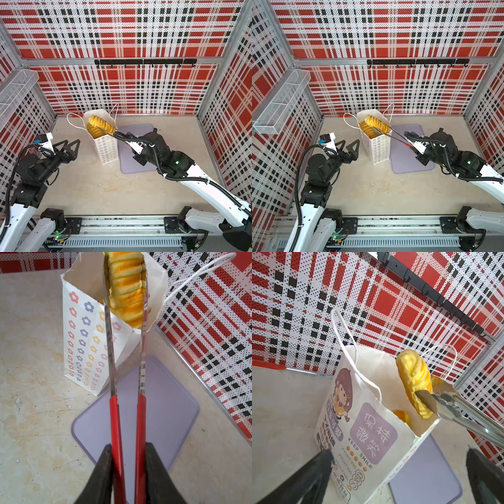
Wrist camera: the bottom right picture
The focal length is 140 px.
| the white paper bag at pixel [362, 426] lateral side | left |
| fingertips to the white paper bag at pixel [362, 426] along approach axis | 4.7 in |
